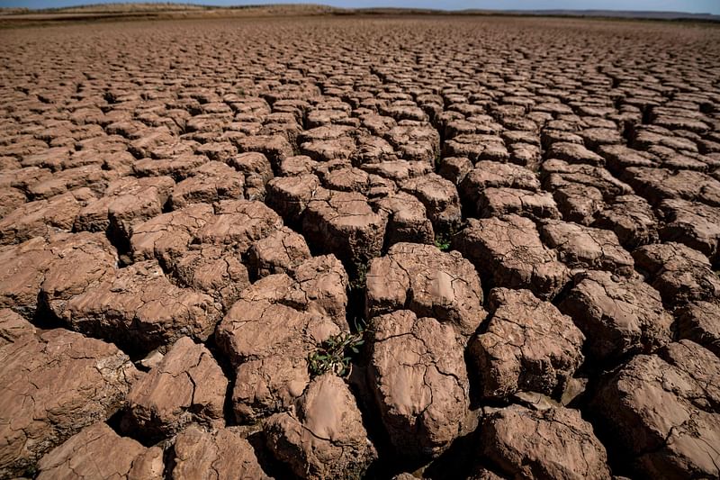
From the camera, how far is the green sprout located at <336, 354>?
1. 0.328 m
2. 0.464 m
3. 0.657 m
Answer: 3
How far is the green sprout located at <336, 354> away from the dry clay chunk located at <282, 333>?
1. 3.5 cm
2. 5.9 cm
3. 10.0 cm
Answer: 3
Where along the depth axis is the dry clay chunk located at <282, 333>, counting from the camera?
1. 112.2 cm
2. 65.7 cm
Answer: 2
